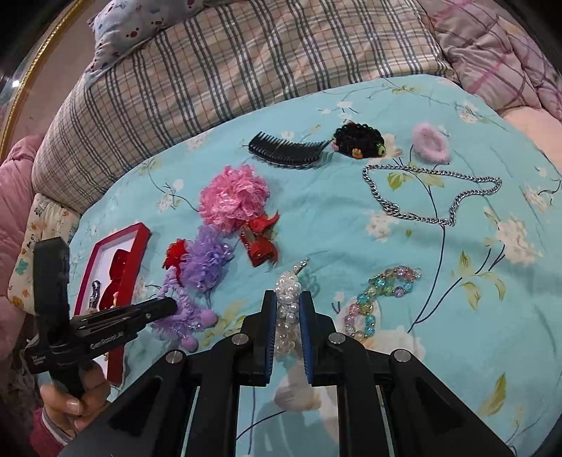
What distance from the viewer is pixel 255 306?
180 millimetres

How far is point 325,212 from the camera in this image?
0.20 metres

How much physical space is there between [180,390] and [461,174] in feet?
0.91

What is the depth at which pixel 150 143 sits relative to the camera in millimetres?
397

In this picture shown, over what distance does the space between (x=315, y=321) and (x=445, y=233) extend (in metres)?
0.14

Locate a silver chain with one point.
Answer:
[432,197]

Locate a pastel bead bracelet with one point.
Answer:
(365, 308)

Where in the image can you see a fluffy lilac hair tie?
(432, 142)

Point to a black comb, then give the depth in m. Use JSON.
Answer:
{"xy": [285, 149], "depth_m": 0.276}

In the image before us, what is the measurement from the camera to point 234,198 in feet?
0.76

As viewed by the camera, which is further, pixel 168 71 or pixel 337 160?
pixel 168 71

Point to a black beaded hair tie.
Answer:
(358, 139)

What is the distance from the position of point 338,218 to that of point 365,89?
29.3 centimetres

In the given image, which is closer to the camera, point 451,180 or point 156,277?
point 451,180

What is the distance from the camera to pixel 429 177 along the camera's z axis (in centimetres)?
17.9

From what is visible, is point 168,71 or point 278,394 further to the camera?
point 168,71

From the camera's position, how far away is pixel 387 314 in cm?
13.4

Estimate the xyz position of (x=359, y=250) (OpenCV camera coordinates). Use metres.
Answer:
(0.061, 0.008, 0.168)

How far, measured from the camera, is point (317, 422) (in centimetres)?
9.8

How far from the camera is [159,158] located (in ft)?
1.30

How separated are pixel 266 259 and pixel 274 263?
0.034 ft

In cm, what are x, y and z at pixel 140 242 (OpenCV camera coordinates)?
(-24.4, 0.2, 30.9)

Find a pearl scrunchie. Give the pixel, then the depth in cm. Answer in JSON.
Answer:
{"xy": [288, 299], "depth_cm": 12.4}
